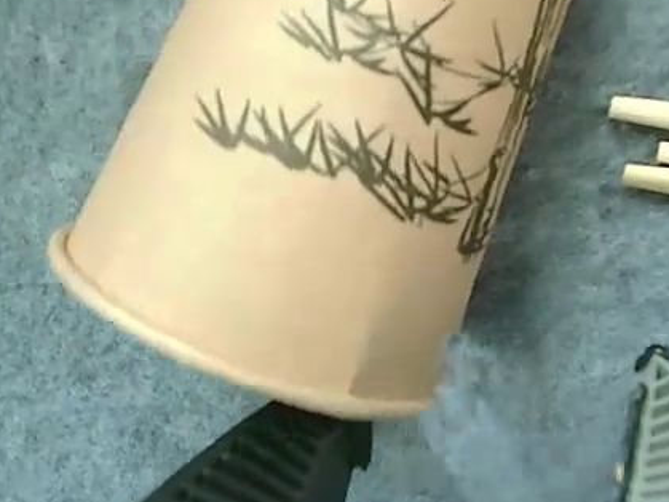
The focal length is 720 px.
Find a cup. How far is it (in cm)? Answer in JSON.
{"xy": [348, 131], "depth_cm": 10.0}
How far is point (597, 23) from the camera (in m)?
0.141
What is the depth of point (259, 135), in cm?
10.0
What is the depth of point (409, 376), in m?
0.114
